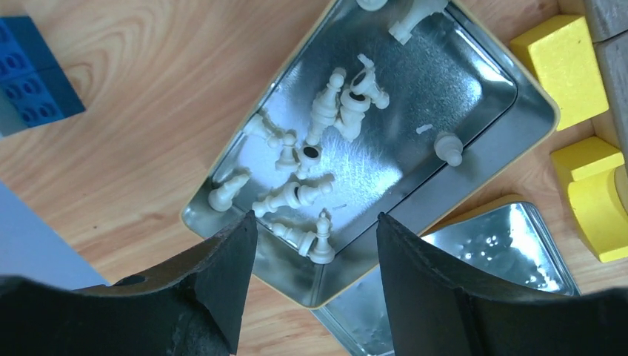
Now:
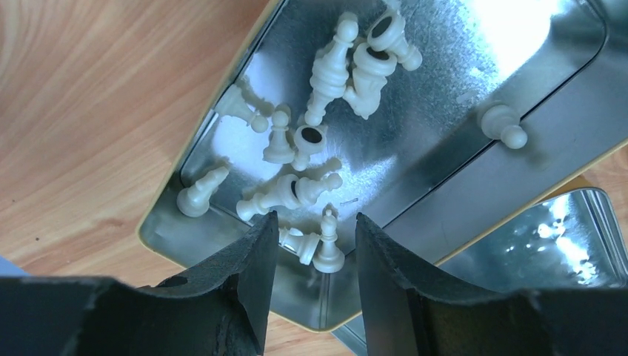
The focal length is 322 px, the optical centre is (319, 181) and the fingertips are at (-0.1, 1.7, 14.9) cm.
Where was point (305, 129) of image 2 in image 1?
[306, 148]
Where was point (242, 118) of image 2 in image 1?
[262, 137]
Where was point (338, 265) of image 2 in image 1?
[329, 257]
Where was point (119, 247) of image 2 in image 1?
[156, 238]
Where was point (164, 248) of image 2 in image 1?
[200, 235]
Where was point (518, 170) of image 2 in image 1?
[463, 183]
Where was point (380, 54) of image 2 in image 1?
[359, 97]
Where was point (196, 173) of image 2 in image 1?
[224, 178]
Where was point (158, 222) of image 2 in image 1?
[192, 214]
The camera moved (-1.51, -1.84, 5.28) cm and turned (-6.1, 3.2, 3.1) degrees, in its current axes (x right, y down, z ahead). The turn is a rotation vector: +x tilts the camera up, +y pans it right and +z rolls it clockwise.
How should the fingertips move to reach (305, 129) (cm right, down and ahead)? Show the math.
Match in image 1: (306, 148)
Lens distortion: small
Corrected for the turn = (306, 148) rotated by (6.1, -3.2, -3.1) degrees = (285, 114)
Disparity in x = 285 − 305 = -20 px
Pixels from centre = 285 − 319 = -34 px
Depth = (focal length × move right − pixels from centre × move ahead) ÷ disparity = (322 × (-1.51) − (-34) × 5.28) ÷ (-20) = (-486.22 − (-179.52)) ÷ (-20) = -306.7 ÷ (-20) = 15.3 cm
Right of the camera = (x − centre x) × depth ÷ focal length = (305 − 319) × 15.3 ÷ 322 = -0.7 cm
Down from the camera = (y − centre y) × depth ÷ focal length = (129 − 181) × 15.3 ÷ 322 = -2.5 cm
Offset = (right, down, depth) − fingertips = (-0.7, -2.5, 15.3) − (-0.1, 1.7, 14.9) = (-0.6, -4.2, 0.4) cm
Between the fingers? no
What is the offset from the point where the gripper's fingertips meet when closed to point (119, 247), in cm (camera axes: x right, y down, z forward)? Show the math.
Match in image 1: (156, 238)
Lens distortion: small
Corrected for the turn = (156, 238) rotated by (6.1, -3.2, -3.1) degrees = (138, 214)
Disparity in y = 214 − 247 = -33 px
Pixels from centre = 214 − 181 = 33 px
Depth = (focal length × move down − pixels from centre × move ahead) ÷ disparity = (322 × (-1.84) − 33 × 5.28) ÷ (-33) = (-592.48 − 174.24) ÷ (-33) = -766.72 ÷ (-33) = 23.2 cm
Right of the camera ≈ -14.6 cm
Down from the camera ≈ 4.8 cm
Offset = (right, down, depth) − fingertips = (-14.6, 4.8, 23.2) − (-0.1, 1.7, 14.9) = (-14.5, 3.1, 8.3) cm
Between the fingers? no
